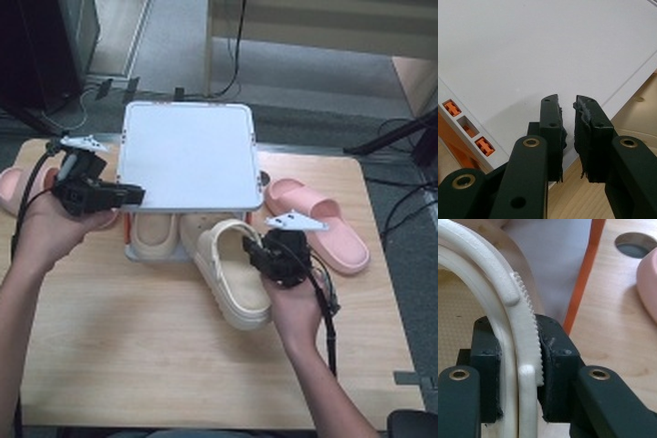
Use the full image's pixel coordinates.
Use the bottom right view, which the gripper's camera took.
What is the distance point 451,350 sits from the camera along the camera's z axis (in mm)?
160

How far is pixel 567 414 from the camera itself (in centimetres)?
8.2

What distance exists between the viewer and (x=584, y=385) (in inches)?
2.80

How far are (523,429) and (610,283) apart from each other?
23.1cm

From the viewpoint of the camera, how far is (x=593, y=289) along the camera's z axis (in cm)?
27.8

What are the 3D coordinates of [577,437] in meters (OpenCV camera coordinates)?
(0.008, 0.032, 0.078)

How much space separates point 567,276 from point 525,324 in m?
0.20

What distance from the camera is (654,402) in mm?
214

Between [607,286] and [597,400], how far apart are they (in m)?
0.23

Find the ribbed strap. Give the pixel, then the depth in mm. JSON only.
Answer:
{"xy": [521, 328], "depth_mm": 84}

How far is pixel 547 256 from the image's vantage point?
0.29 metres

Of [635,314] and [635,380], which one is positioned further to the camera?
[635,314]

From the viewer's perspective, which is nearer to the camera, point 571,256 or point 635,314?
point 635,314

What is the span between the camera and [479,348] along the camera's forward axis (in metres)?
0.08

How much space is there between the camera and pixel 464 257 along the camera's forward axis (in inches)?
3.26

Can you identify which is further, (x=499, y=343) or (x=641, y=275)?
(x=641, y=275)

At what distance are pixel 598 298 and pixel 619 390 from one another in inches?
8.23

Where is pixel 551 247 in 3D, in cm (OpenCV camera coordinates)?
(0.4, -9.8, 30.3)
